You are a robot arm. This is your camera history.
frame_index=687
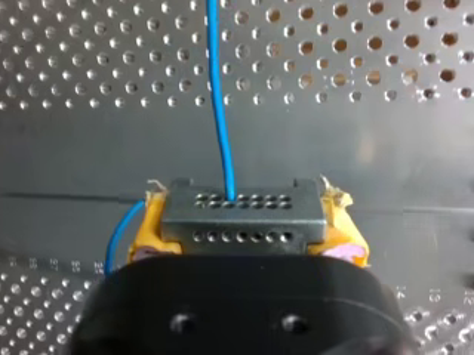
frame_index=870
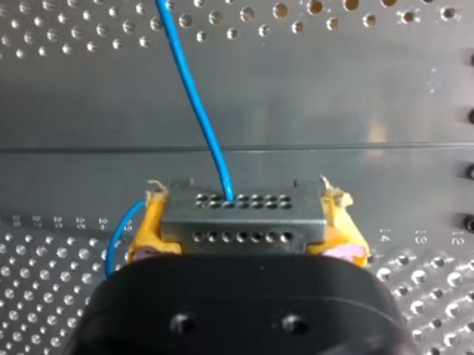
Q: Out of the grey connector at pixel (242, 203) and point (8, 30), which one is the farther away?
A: Point (8, 30)
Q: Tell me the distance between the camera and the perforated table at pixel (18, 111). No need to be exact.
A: 0.33 m
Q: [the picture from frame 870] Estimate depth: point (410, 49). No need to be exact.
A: 0.24 m
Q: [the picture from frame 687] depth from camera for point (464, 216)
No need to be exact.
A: 0.26 m
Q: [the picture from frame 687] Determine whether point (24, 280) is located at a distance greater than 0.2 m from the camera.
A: Yes
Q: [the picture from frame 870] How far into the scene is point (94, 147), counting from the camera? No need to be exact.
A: 0.32 m
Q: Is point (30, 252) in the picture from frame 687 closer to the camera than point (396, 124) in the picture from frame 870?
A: No
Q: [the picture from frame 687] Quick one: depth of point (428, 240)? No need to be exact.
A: 0.27 m
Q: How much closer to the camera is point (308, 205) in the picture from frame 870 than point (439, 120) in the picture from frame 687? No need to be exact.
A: 0.14 m
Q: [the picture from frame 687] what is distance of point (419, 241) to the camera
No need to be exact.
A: 0.27 m
